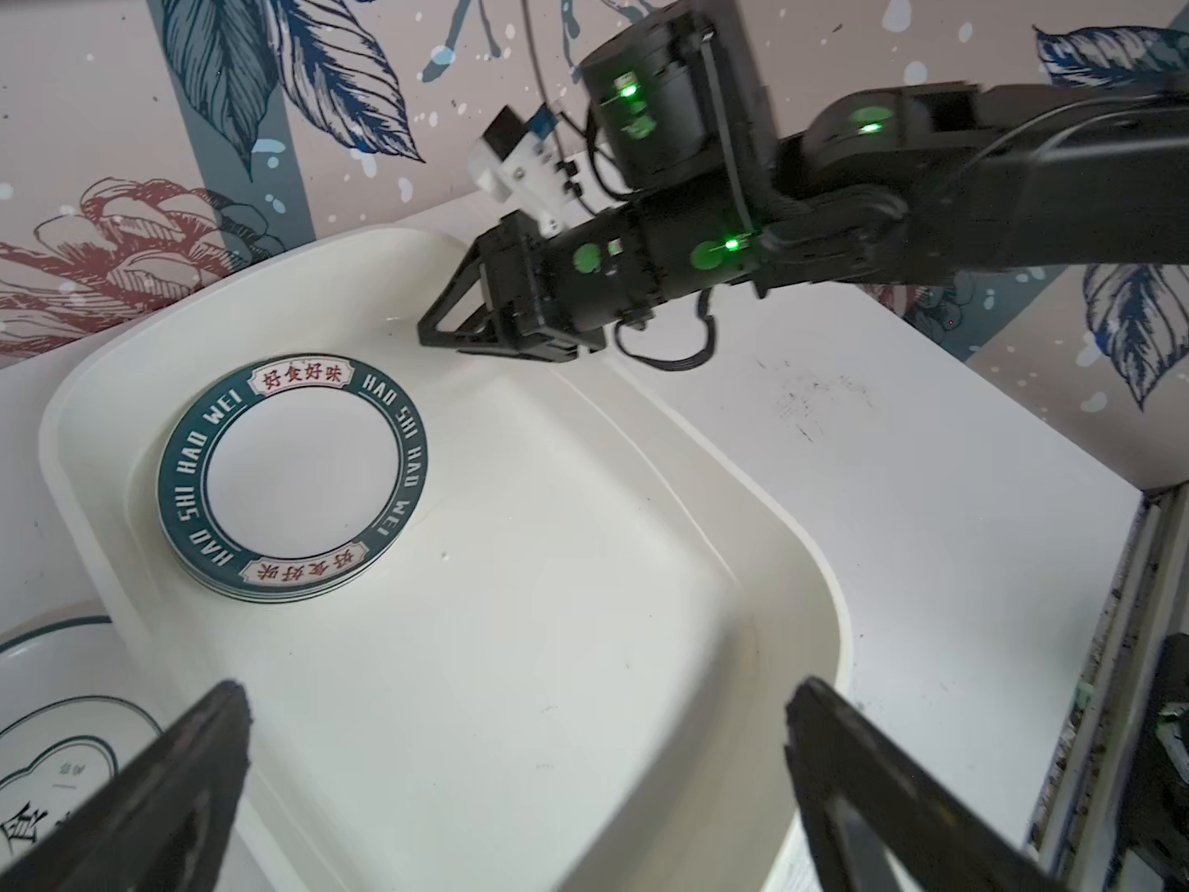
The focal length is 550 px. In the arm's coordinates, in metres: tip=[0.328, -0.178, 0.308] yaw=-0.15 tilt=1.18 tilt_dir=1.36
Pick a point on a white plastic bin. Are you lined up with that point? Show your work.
White plastic bin: pixel (543, 632)
Spot straight below the gripper: (441, 840)
Gap right in the image ≈ 0.063 m
Gap up in the image ≈ 0.108 m
Image right, in the arm's axes = (cos(yaw), sin(yaw)) = (cos(-0.15), sin(-0.15)) = (0.989, -0.149)
Image up, in the arm's axes = (-sin(yaw), cos(yaw)) = (0.149, 0.989)
Move = gap right * image right + gap up * image up = 0.063 * (0.989, -0.149) + 0.108 * (0.149, 0.989) = (0.078, 0.097) m
Target = tip + move = (0.328, -0.178) + (0.078, 0.097) = (0.406, -0.081) m
Distance to move = sqrt(0.078^2 + 0.097^2) = 0.124 m
Lined up (within 0.02 m)? 0.124 >= 0.02, so no
